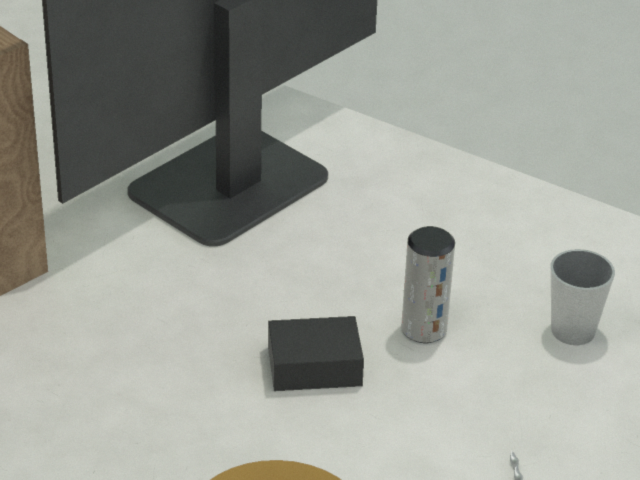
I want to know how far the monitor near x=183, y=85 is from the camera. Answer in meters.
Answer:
2.06 m.
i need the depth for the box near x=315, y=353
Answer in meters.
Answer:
1.91 m.
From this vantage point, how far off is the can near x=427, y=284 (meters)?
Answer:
1.94 m.
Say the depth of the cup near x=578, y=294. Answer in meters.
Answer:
1.94 m.
